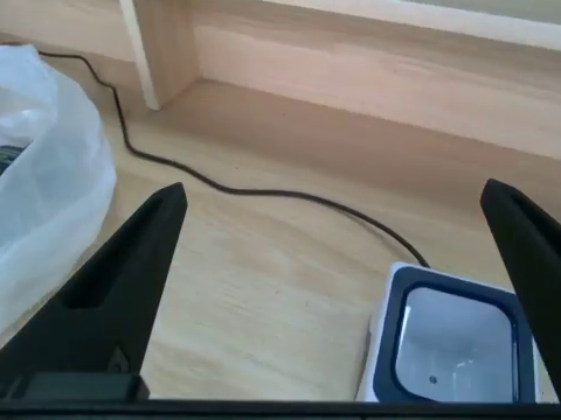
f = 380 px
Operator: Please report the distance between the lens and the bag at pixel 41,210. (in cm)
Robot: Roughly 29.9cm from the viewpoint.
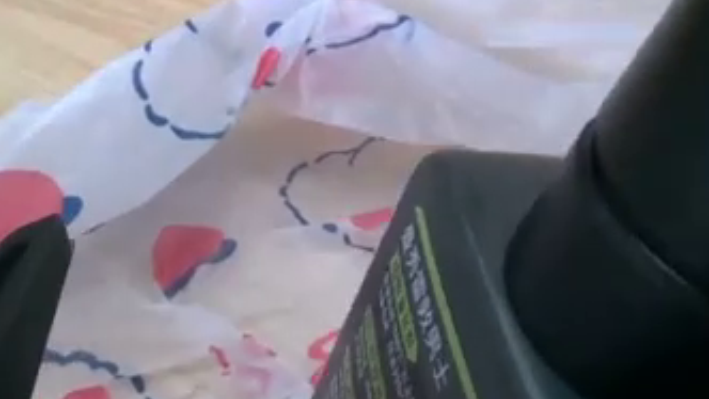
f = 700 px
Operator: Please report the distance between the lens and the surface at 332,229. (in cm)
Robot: Roughly 21.4cm from the viewpoint.
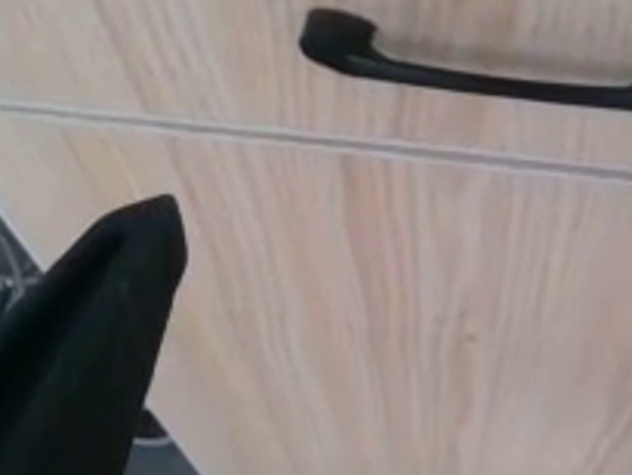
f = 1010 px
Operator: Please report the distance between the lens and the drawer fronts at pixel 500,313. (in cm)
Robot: Roughly 44.7cm from the viewpoint.
